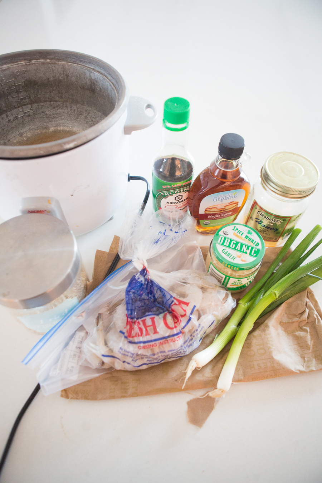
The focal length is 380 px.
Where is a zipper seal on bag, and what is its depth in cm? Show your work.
Position in the image: (66, 317)
Edges: (22, 361), (130, 261)
Apparent span = sqrt((130 - 22)**2 + (361 - 261)**2) = 147 px
Physical span ~ 16.9 cm
Distance from the camera = focal length * physical span / apparent span = 380 * 16.9 / 147 = 43.7 cm
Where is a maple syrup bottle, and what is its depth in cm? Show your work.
Position in the image: (220, 187)
Edges: (204, 233), (238, 135)
Apparent span = sqrt((238 - 204)**2 + (233 - 135)**2) = 104 px
Physical span ~ 15.1 cm
Distance from the camera = focal length * physical span / apparent span = 380 * 15.1 / 104 = 55.2 cm
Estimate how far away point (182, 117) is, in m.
0.474
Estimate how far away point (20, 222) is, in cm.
43.3
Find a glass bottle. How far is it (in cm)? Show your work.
Position in the image: (173, 159)
Edges: (168, 207), (178, 97)
Apparent span = sqrt((178 - 168)**2 + (207 - 97)**2) = 110 px
Physical span ~ 16.2 cm
Distance from the camera = focal length * physical span / apparent span = 380 * 16.2 / 110 = 56.0 cm
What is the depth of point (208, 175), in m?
0.545
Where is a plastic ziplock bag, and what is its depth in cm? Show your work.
Position in the image: (82, 321)
Edges: (40, 381), (193, 227)
Apparent span = sqrt((193 - 40)**2 + (381 - 227)**2) = 217 px
Physical span ~ 28.7 cm
Distance from the camera = focal length * physical span / apparent span = 380 * 28.7 / 217 = 50.3 cm
